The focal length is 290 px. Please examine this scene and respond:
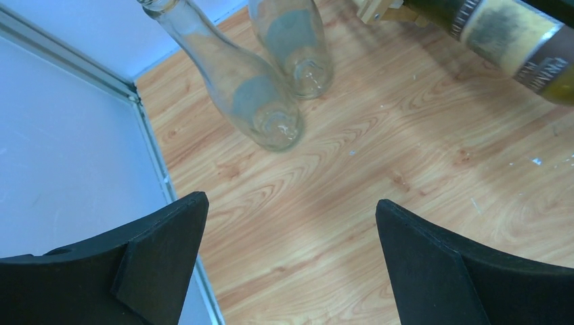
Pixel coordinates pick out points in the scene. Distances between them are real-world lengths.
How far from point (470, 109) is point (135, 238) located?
0.45 metres

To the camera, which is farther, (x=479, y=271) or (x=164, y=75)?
(x=164, y=75)

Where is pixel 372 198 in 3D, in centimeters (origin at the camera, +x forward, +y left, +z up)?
(41.3, -11.4, -4.6)

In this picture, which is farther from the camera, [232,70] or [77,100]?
[77,100]

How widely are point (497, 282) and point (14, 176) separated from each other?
0.43 metres

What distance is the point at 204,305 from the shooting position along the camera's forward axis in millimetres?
444

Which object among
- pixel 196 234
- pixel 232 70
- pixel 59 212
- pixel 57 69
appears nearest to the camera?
pixel 196 234

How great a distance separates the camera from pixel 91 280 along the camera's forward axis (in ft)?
0.21

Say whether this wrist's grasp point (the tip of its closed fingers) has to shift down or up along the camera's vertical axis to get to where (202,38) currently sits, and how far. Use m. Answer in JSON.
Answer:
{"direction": "up", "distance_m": 0.121}

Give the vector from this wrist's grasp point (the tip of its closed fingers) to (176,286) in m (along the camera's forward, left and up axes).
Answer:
(-0.036, 0.044, -0.029)

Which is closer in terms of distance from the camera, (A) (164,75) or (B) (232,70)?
(B) (232,70)

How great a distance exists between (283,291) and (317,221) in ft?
0.36

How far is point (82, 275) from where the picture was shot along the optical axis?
0.06m

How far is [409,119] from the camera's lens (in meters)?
0.42

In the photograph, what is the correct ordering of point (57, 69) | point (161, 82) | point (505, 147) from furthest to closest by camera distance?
point (161, 82) → point (57, 69) → point (505, 147)

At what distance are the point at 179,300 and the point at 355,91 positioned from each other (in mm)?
403

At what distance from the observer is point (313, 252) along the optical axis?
0.42 metres

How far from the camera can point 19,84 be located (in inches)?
14.96

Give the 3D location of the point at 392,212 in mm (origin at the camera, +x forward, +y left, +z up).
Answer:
(126, -43, -20)

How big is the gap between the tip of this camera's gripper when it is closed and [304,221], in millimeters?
289

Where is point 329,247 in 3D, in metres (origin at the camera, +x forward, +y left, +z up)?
(0.414, -0.053, -0.116)

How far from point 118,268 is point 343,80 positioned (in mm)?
437

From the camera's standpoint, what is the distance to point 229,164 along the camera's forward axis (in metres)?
0.48

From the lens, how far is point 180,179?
19.71 inches

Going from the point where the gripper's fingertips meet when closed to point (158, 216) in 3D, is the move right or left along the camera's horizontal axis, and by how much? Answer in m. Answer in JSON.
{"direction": "left", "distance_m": 0.048}

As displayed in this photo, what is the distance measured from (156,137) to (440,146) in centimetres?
47.2

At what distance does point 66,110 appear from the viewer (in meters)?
0.43
